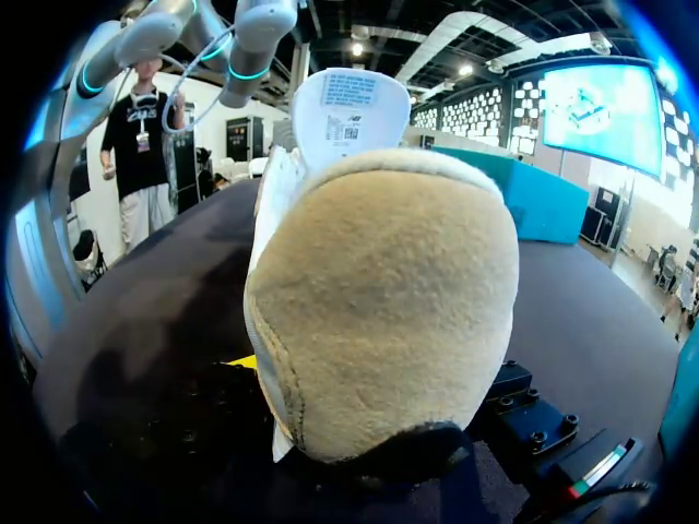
Could you estimate how far the spot at pixel (468,226) is from the camera?
A: 2 cm
B: 3 cm
C: 5 cm
Answer: C
Determine whether the spot at pixel (205,151) or the spot at pixel (345,392) is closer to the camera.
A: the spot at pixel (205,151)
B: the spot at pixel (345,392)
Answer: B
Who is nearer to the camera, the spot at pixel (517,119) or the spot at pixel (180,221)?
A: the spot at pixel (180,221)
B: the spot at pixel (517,119)
Answer: A
